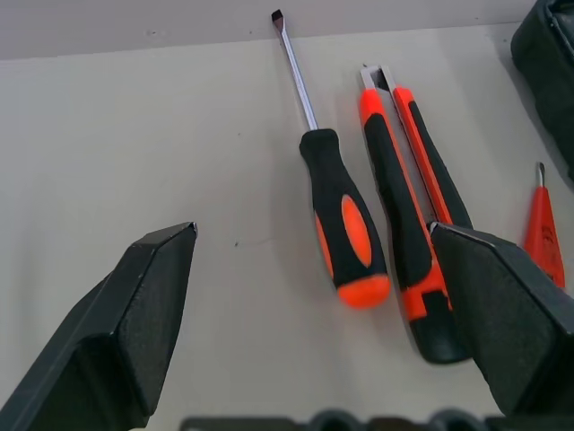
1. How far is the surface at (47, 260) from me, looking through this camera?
15.3 cm
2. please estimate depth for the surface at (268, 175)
18.1 cm
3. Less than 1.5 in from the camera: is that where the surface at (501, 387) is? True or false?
false
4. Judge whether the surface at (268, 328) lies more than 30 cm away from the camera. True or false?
false
